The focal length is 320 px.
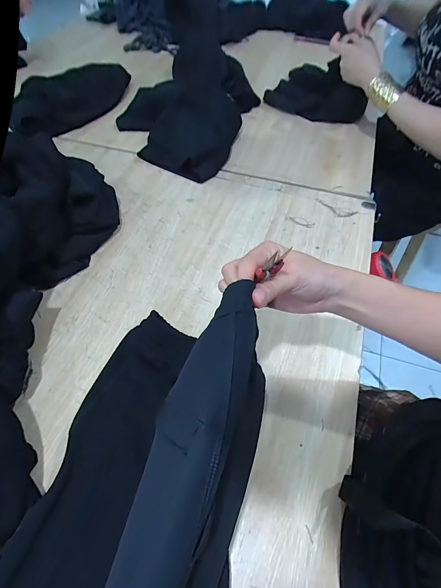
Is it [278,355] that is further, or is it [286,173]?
[286,173]

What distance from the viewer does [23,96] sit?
0.83 meters

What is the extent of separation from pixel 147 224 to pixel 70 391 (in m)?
0.32

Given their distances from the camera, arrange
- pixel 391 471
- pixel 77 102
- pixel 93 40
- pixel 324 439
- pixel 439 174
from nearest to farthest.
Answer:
pixel 391 471
pixel 324 439
pixel 439 174
pixel 77 102
pixel 93 40

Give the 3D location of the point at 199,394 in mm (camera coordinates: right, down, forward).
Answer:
(-16, 77, 246)

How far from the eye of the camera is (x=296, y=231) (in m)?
0.60

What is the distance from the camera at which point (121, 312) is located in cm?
49.3

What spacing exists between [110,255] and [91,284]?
6.7 centimetres

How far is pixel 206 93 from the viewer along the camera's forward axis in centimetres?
75.5

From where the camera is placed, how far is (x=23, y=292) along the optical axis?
0.41 m

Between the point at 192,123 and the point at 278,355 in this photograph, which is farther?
the point at 192,123

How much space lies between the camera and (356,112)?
79.9 centimetres

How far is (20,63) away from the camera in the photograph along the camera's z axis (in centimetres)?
108.0

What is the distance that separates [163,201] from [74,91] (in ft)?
1.56

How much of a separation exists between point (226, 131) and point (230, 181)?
179 mm

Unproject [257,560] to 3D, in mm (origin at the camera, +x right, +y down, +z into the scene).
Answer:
(37, 269, 325)

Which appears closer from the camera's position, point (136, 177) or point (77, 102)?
point (136, 177)

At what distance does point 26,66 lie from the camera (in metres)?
1.08

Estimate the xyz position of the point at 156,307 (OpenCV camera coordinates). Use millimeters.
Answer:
(-98, 21, 497)

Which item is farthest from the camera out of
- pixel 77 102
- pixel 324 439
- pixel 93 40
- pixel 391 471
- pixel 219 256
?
pixel 93 40

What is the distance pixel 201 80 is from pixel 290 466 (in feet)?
2.66

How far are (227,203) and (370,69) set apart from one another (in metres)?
0.40

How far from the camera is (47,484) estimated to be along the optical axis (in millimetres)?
359
